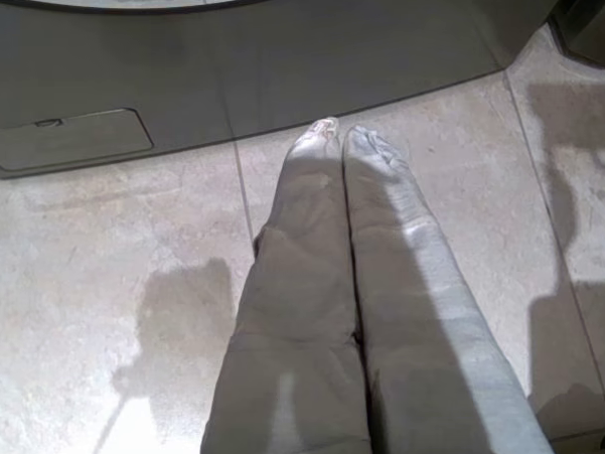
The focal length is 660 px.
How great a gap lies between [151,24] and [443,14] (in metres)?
0.262

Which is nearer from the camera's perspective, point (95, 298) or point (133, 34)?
point (133, 34)

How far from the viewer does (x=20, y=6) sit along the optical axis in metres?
0.422

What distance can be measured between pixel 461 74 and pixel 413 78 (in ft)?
0.221

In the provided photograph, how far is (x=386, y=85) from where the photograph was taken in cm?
70.5

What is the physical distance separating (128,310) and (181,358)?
77 mm

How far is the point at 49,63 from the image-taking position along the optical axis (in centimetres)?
50.1

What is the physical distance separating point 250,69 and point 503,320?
379 millimetres

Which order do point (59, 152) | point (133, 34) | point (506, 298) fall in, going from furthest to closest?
point (506, 298) → point (59, 152) → point (133, 34)

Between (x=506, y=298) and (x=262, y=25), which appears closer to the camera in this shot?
(x=262, y=25)

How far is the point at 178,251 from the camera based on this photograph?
724mm

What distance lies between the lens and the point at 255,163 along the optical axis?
0.750m

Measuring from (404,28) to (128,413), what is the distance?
1.528 ft

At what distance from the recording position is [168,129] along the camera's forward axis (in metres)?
0.668

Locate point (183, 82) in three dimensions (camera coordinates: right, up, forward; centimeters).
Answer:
(-10.5, 12.9, 57.7)

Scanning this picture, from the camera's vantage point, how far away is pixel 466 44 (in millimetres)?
665

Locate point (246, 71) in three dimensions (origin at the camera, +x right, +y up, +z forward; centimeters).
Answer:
(-5.1, 14.0, 58.8)

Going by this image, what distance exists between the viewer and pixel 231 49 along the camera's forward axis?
54.3 centimetres

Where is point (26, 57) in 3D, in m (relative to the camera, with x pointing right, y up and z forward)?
(-0.207, 0.127, 0.485)

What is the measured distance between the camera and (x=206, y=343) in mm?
704

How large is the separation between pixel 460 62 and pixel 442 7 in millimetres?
140

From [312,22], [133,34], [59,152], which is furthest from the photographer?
[59,152]

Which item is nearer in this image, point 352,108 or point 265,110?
point 265,110
